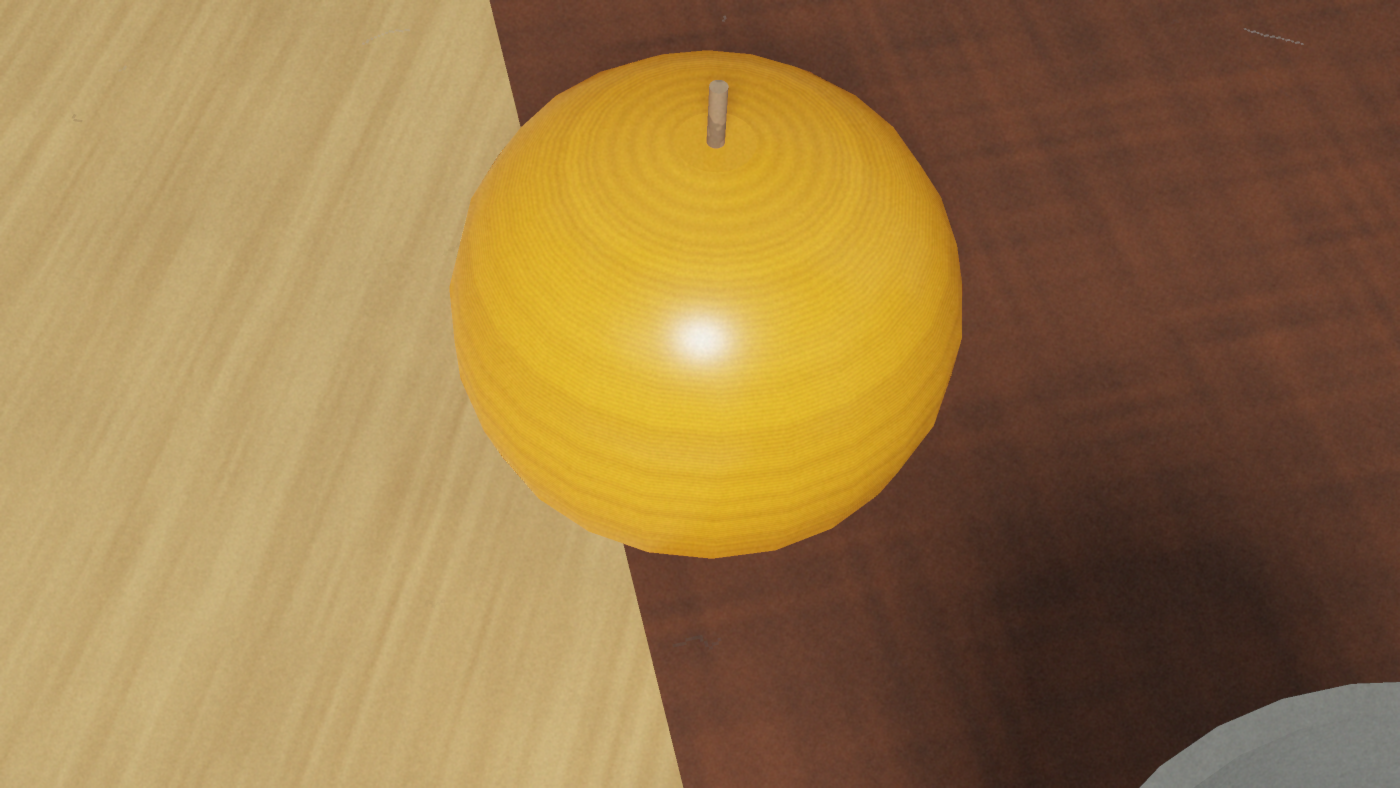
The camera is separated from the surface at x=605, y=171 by 21.4 cm.
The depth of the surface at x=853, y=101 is 23.2 cm.
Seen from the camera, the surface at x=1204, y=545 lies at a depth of 26.4 cm.
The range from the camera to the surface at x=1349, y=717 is 14.0 cm.
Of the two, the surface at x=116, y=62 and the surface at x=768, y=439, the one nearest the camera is the surface at x=768, y=439.
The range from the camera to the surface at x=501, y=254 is 21.8 cm.
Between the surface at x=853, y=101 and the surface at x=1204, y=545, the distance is 9.7 cm.
